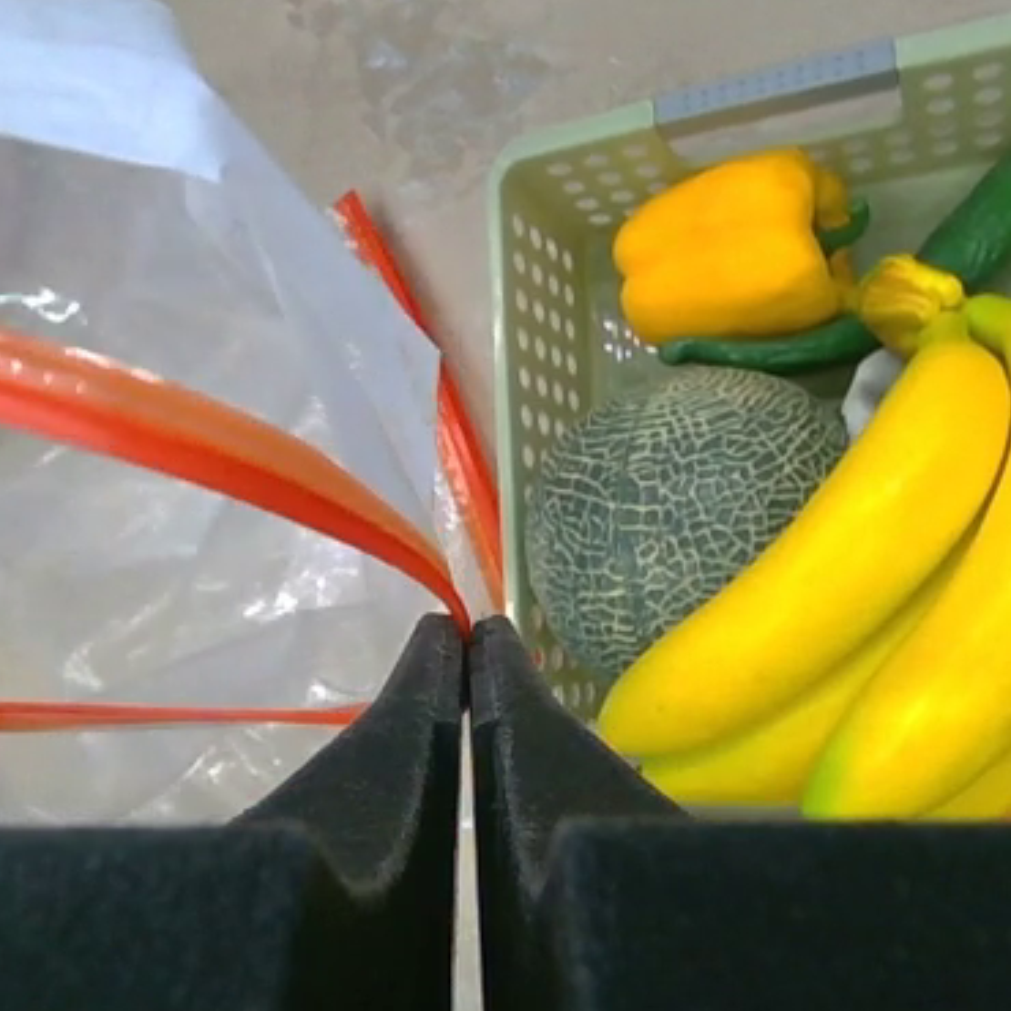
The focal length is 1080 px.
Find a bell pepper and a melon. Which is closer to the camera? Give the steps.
Bell pepper: pixel (722, 258), depth ≈ 37.3 cm
Melon: pixel (662, 495), depth ≈ 32.0 cm
Comparison: 32.0 < 37.3
Closer to the camera: melon
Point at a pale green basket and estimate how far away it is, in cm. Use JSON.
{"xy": [924, 107], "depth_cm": 36.1}
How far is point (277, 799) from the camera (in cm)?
8.6
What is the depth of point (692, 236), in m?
0.38
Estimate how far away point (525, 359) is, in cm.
40.6
